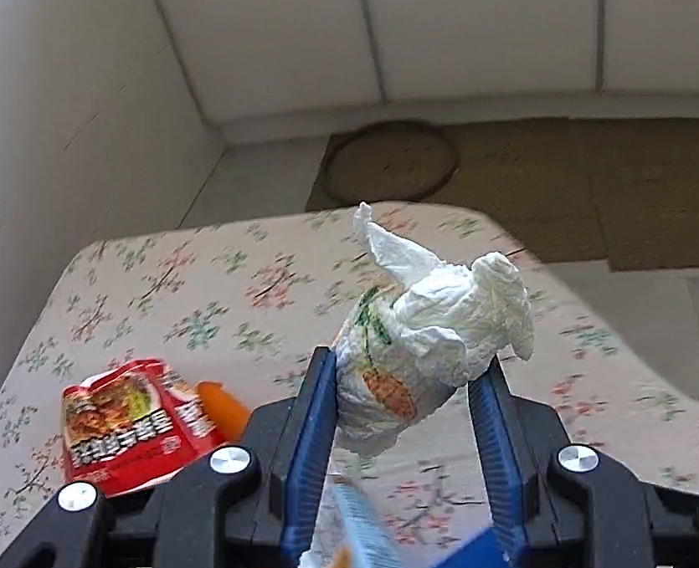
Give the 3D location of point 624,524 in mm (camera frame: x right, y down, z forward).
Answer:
(38, 35, 60)

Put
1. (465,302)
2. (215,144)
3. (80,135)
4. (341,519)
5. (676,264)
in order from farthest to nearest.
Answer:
(215,144) > (80,135) > (676,264) > (341,519) > (465,302)

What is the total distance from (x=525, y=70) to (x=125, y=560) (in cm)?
91.8

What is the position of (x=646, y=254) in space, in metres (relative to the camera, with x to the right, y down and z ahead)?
(0.428, -0.036, 0.657)

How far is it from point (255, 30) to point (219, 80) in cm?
14.7

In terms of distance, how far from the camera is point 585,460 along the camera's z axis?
0.243 feet

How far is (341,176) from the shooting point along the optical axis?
0.94 metres

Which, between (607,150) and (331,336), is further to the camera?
(607,150)

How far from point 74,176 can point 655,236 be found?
88.8 centimetres

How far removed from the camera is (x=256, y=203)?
0.97 meters

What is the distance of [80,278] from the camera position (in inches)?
19.91

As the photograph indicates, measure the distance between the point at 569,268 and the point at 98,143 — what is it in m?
0.75

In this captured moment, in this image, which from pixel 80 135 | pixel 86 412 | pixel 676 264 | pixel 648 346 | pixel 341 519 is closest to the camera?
pixel 341 519

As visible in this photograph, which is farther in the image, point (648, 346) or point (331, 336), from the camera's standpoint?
point (648, 346)

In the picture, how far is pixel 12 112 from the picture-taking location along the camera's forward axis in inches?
22.35

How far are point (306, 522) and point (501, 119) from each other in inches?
37.82

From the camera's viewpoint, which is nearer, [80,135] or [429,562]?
[429,562]

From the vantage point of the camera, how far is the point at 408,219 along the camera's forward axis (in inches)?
17.19

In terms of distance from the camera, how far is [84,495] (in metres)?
0.07

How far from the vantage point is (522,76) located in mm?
821

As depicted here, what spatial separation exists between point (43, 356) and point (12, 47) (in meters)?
0.44

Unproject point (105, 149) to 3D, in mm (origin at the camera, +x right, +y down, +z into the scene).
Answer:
(-407, -211, 760)

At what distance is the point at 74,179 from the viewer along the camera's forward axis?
2.298 ft
